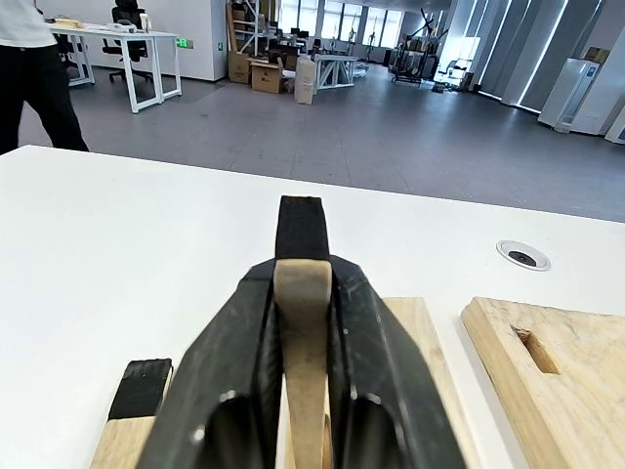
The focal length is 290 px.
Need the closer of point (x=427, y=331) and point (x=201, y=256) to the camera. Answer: point (x=427, y=331)
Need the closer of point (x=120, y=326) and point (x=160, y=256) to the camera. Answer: point (x=120, y=326)
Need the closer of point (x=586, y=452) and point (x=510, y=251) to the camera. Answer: point (x=586, y=452)
